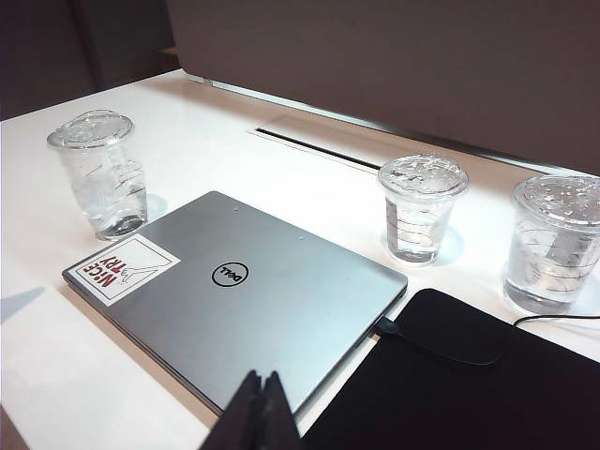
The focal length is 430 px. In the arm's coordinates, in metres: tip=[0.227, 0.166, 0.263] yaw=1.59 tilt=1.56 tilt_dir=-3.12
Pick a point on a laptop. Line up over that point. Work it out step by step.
Laptop: at (223, 290)
Spot straight below the gripper: below the picture
Offset right in the picture ≈ -0.087 m
Offset up in the picture ≈ 0.282 m
Picture right, in the arm's axes = (cos(yaw), sin(yaw)) = (cos(1.59), sin(1.59)) = (-0.019, 1.000)
Picture up, in the arm's axes = (-sin(yaw), cos(yaw)) = (-1.000, -0.019)
Move = offset right × picture right + offset up × picture up = -0.087 × (-0.019, 1.000) + 0.282 × (-1.000, -0.019) = (-0.280, -0.092) m
New position = tip + move = (0.227, 0.166) + (-0.280, -0.092) = (-0.053, 0.074) m
Distance to move = √((-0.280)² + (-0.092)²) = 0.295 m
Already lined up (within 0.02 m)? 0.295 ≥ 0.02, so no
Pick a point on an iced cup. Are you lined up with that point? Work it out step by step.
Iced cup: at (555, 247)
Spot straight below the gripper: below the picture
Offset right in the picture ≈ 0.225 m
Offset up in the picture ≈ 0.257 m
Picture right, in the arm's axes = (cos(yaw), sin(yaw)) = (cos(1.59), sin(1.59)) = (-0.019, 1.000)
Picture up, in the arm's axes = (-sin(yaw), cos(yaw)) = (-1.000, -0.019)
Move = offset right × picture right + offset up × picture up = 0.225 × (-0.019, 1.000) + 0.257 × (-1.000, -0.019) = (-0.261, 0.220) m
New position = tip + move = (0.227, 0.166) + (-0.261, 0.220) = (-0.034, 0.386) m
Distance to move = √((-0.261)² + 0.220²) = 0.341 m
Lined up (within 0.02 m)? 0.341 ≥ 0.02, so no
